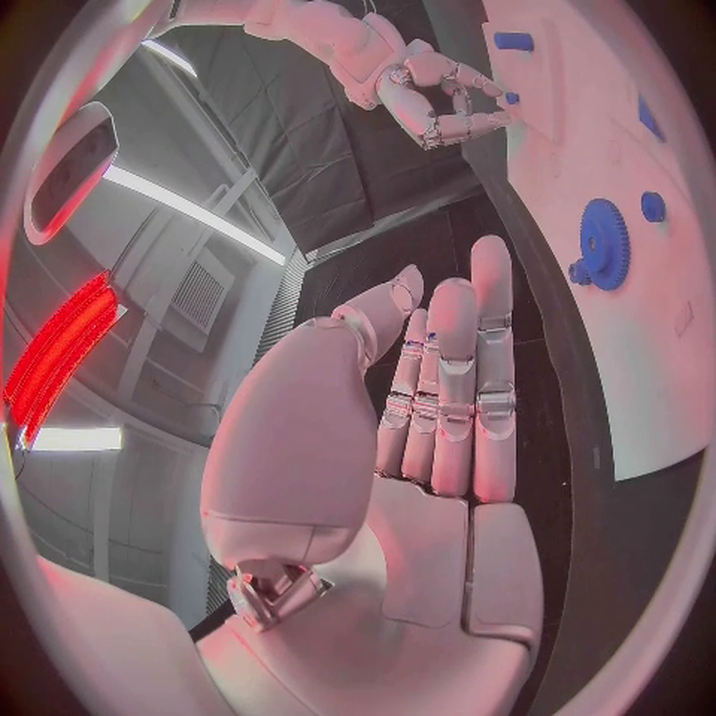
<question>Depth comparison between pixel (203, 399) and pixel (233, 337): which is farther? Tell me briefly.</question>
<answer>Pixel (233, 337), I'd say.</answer>
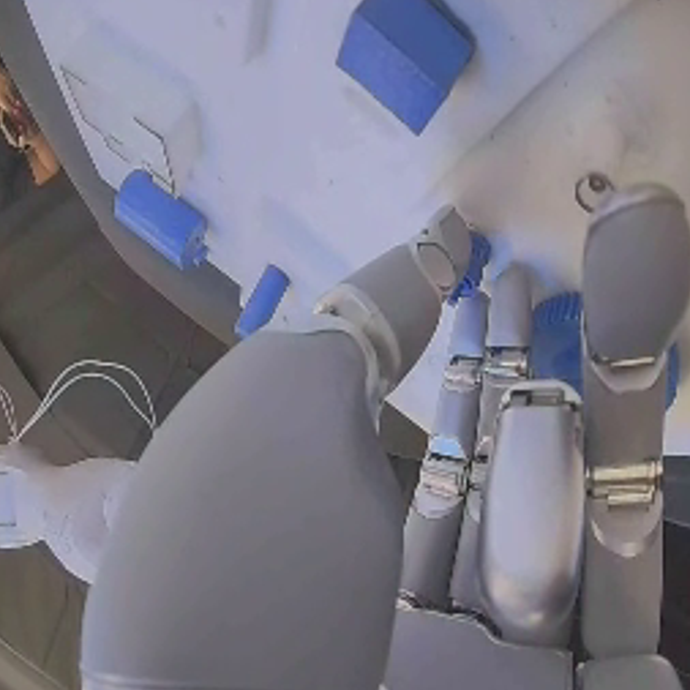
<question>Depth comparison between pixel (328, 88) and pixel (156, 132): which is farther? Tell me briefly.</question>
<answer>Pixel (156, 132), I'd say.</answer>
